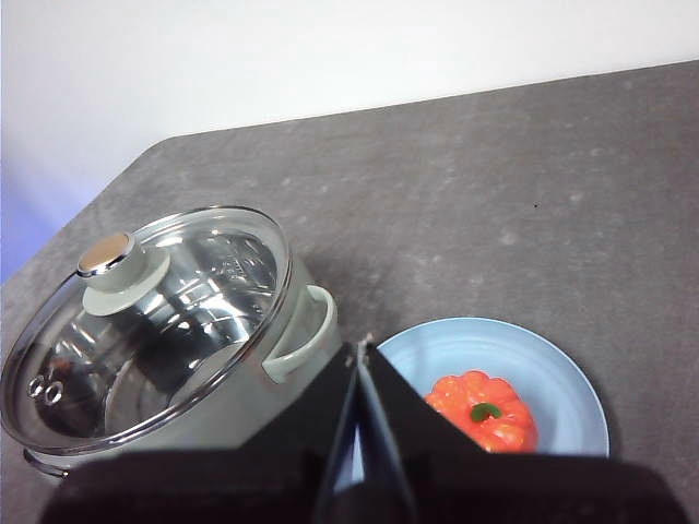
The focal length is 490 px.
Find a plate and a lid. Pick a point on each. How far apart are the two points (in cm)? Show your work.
Plate: pixel (428, 352), depth ~ 42.6 cm
Lid: pixel (164, 305), depth ~ 45.5 cm
Gap across the image ~ 24.3 cm
Depth gap = 45.5 - 42.6 = 2.9 cm
Total distance = sqrt(gap across the image**2 + depth gap**2) = sqrt(24.3**2 + 2.9**2) = 24.5 cm
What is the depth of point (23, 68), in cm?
101.0
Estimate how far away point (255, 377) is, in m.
0.322
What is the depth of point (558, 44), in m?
0.680
